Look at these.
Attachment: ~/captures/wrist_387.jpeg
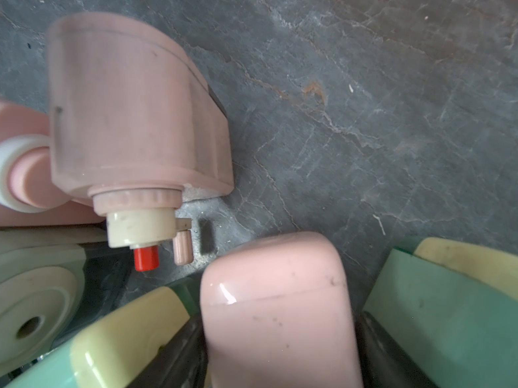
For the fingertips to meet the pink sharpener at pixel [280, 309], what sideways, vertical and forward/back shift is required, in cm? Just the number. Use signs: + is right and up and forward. -0.1, +2.5, -1.3
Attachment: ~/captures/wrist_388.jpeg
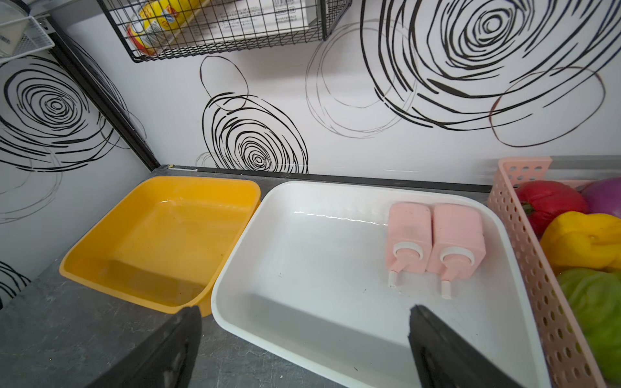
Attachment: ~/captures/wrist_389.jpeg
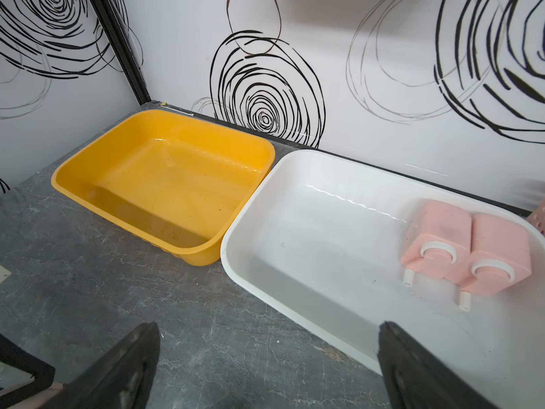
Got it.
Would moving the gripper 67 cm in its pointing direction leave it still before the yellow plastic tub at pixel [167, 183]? No
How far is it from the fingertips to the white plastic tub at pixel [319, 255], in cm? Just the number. 26.8
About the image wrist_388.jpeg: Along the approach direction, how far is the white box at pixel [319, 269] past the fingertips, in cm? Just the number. 20.7
